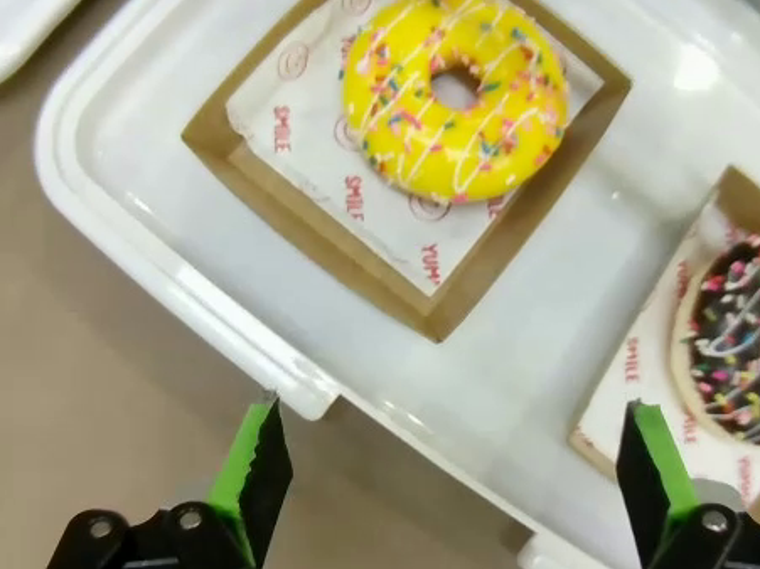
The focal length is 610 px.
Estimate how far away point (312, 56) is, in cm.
25.7
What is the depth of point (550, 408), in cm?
25.0
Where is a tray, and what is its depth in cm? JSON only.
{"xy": [487, 401], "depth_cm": 24.6}
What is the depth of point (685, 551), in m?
0.09
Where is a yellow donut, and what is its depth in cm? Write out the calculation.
Location: (445, 154)
Edges: (385, 7), (521, 182)
Size in pixels = √((521 − 385)² + (182 − 7)²) = 222 px
Real size ≈ 9.1 cm
Depth = focal length × real size ÷ size in pixels = 610 × 9.1 ÷ 222 = 25.0 cm
